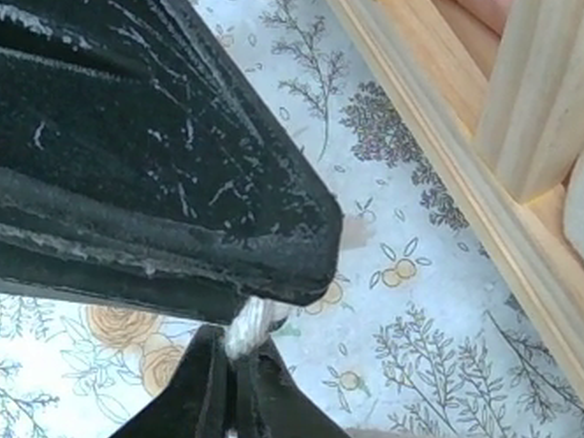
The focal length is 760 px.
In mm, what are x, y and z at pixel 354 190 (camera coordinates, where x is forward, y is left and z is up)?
(375, -29, 13)

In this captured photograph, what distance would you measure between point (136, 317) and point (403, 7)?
18.9 cm

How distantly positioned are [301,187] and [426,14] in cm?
17.7

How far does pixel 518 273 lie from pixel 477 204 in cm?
2.6

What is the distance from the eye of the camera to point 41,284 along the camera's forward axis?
130 millimetres

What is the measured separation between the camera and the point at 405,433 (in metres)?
0.325

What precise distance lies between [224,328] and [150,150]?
44mm

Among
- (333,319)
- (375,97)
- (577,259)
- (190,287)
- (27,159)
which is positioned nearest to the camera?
(27,159)

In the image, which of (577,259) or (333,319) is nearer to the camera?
(577,259)

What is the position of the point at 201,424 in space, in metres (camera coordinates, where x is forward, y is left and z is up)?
(0.092, 0.011, -0.025)

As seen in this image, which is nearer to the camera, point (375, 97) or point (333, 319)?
point (333, 319)

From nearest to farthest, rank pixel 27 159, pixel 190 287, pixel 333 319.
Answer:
pixel 27 159
pixel 190 287
pixel 333 319

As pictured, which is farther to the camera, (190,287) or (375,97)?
(375,97)

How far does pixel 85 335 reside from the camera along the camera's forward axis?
1.169ft

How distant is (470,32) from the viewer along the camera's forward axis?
278 millimetres

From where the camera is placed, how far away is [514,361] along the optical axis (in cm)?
33.3

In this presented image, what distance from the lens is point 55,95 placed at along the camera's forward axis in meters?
0.097

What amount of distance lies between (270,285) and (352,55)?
1.053 ft

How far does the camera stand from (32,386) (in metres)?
0.348

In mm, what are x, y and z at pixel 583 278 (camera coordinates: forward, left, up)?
(219, -81, -17)

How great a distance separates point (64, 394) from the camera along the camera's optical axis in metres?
0.345

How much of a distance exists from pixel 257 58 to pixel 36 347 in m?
0.190

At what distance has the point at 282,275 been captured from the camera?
10.2 centimetres
